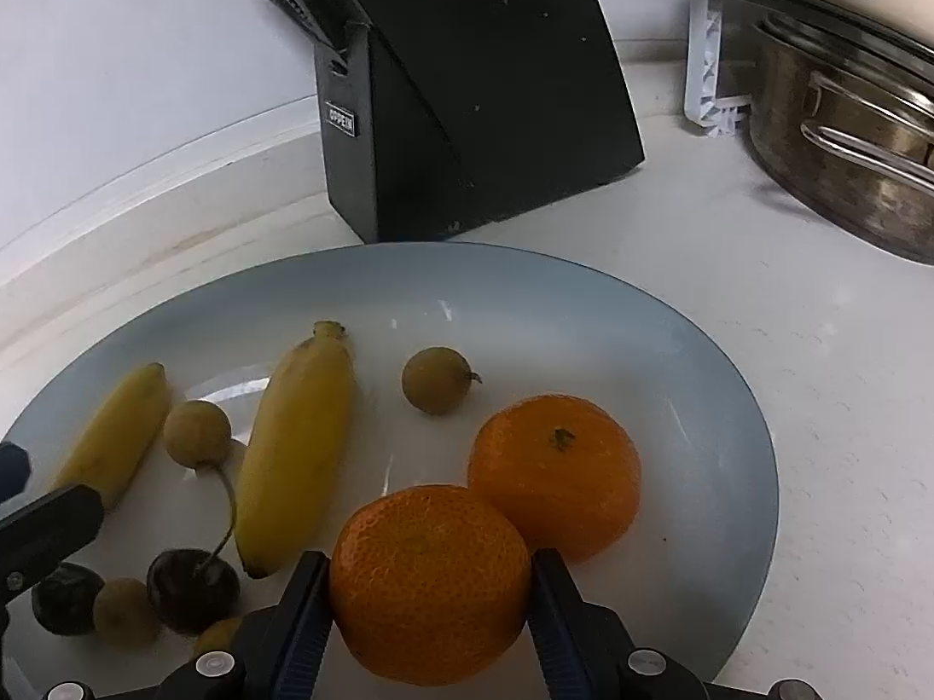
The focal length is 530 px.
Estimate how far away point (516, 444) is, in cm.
13.2
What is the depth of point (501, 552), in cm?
10.2
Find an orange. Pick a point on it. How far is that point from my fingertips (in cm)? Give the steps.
Where the fingertips would meet: pixel (432, 568), depth ≈ 12.9 cm
Orange: pixel (427, 567), depth ≈ 9.8 cm
Ahead = object depth - fingertip depth = 9.8 - 12.9 = -3.1 cm
Right of the fingertips ≈ -0.1 cm
Down from the fingertips ≈ -0.9 cm
Straight-line distance = √(ahead² + right² + down²) = √((-3.1)² + (-0.1)² + (-0.9)²) = 3.2 cm
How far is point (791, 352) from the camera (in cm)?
18.4
